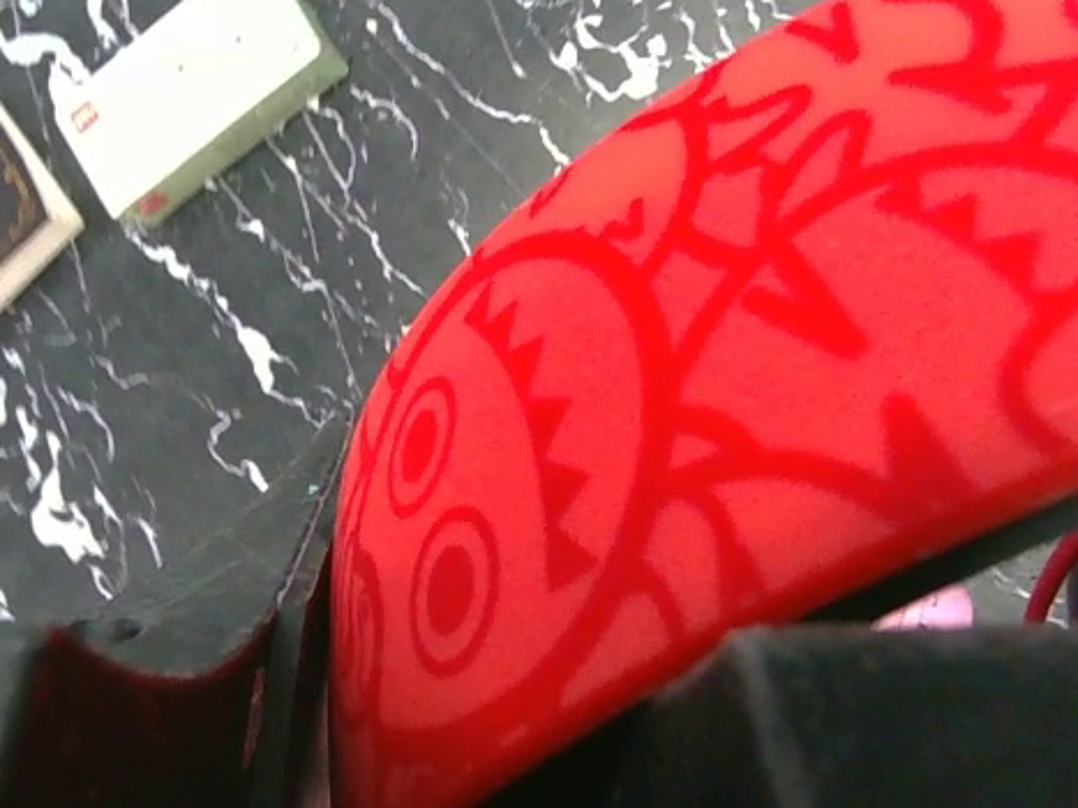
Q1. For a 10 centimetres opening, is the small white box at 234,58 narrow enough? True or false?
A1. True

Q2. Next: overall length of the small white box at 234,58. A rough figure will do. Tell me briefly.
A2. Roughly 11 centimetres at its longest.

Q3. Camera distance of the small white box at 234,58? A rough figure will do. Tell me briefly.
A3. 39 centimetres.

